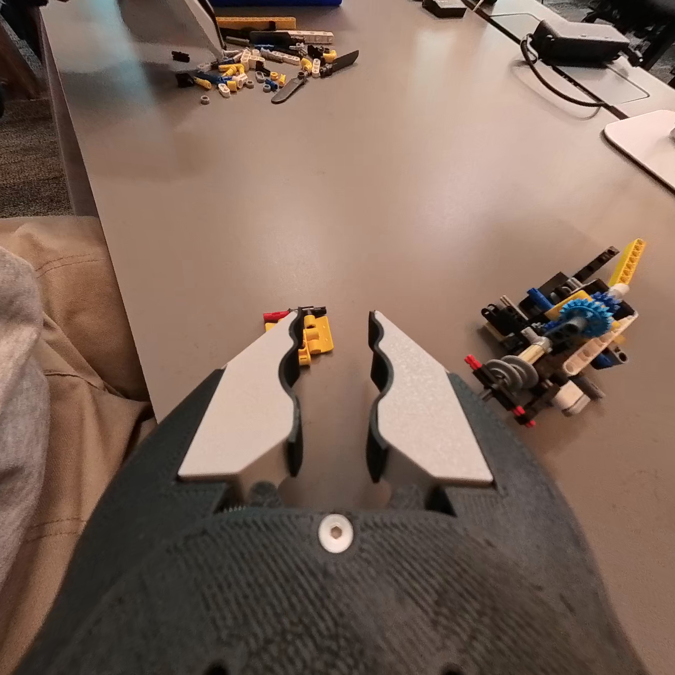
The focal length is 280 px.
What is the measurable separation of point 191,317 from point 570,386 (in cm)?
21.5

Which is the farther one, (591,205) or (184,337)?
(591,205)

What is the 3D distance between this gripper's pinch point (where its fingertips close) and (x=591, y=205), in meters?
0.30

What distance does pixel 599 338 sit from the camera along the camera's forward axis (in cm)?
15.8

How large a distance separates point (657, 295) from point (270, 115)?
376 mm

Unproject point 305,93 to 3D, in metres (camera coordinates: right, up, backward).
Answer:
(-0.033, 0.255, -0.296)

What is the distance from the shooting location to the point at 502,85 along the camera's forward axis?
0.36 m

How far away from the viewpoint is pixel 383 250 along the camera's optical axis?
21.9 cm

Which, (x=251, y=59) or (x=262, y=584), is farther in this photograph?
(x=251, y=59)

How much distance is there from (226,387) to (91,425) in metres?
0.15

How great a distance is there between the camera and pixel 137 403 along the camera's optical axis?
212 millimetres

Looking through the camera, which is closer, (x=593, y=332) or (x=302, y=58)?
(x=593, y=332)

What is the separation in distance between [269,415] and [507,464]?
0.194 ft

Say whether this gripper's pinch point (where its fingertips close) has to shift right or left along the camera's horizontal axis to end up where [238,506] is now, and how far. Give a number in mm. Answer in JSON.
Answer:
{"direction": "left", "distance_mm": 23}

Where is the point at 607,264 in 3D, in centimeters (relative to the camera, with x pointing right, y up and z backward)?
(23.1, 6.2, -24.2)

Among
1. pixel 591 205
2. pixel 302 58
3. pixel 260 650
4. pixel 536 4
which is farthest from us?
pixel 536 4

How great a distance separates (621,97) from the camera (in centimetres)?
38.9

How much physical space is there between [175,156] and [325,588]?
11.71 inches

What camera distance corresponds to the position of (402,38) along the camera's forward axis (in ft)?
1.25

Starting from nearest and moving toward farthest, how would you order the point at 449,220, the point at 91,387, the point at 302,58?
the point at 91,387 → the point at 449,220 → the point at 302,58

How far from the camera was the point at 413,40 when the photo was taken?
1.256 ft

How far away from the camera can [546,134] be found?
32.2 centimetres

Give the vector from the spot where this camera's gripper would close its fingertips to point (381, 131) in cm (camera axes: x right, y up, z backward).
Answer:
(4.4, 19.3, -13.2)

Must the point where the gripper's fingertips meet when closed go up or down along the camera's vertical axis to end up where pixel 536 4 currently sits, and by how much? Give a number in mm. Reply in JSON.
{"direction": "up", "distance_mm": 582}

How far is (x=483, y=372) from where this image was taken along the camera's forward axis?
141 mm

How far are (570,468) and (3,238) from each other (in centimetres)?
41.5

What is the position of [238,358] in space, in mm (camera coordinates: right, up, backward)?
(-34, -7, -98)
